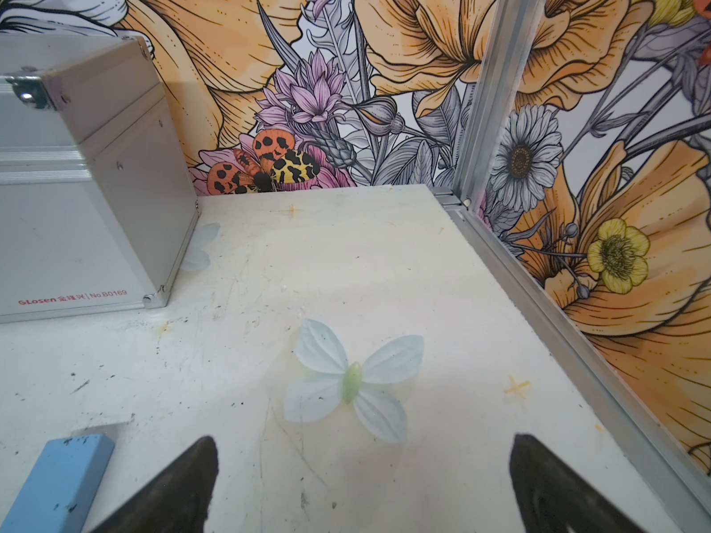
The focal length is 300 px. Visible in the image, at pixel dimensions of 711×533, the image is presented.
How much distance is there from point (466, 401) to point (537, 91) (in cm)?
34.7

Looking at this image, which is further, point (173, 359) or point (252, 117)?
point (252, 117)

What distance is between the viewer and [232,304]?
270 mm

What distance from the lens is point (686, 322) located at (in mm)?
225

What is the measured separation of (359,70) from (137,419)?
394 mm

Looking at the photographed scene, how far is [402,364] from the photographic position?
0.753 feet

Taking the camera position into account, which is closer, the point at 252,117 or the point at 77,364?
the point at 77,364

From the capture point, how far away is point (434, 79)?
400 millimetres

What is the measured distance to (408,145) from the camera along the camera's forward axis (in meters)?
0.446

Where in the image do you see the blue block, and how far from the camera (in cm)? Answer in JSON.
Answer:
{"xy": [56, 479], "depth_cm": 15.7}

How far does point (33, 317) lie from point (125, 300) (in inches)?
2.69

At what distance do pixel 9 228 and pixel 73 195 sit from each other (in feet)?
0.163

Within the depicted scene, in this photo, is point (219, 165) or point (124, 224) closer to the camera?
point (124, 224)

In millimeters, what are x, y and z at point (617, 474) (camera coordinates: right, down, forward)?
(164, 121, 174)

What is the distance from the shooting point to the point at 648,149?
0.247m

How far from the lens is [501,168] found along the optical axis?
0.429 m

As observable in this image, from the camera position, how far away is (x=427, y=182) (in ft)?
1.606

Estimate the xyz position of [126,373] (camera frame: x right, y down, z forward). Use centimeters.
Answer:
(-16.6, 7.3, 21.9)
